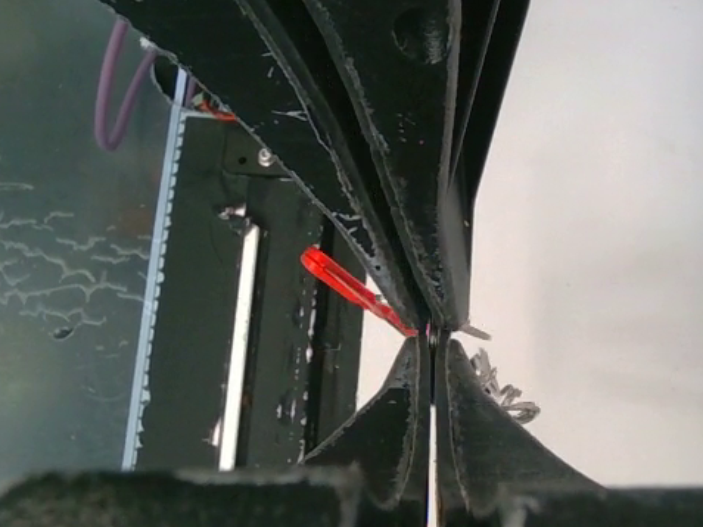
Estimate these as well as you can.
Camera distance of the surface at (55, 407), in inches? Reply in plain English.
The surface at (55, 407) has a depth from the camera of 19.2 in.
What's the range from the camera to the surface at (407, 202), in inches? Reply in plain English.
The camera is separated from the surface at (407, 202) by 4.4 in.
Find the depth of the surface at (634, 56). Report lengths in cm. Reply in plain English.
The z-distance from the camera to the surface at (634, 56) is 49.3 cm.
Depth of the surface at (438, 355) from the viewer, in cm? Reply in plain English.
From the viewpoint of this photo, the surface at (438, 355) is 12.7 cm away.
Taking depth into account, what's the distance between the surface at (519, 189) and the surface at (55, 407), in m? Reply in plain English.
The straight-line distance between the surface at (519, 189) and the surface at (55, 407) is 0.379 m.
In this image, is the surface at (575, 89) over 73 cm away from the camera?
nope
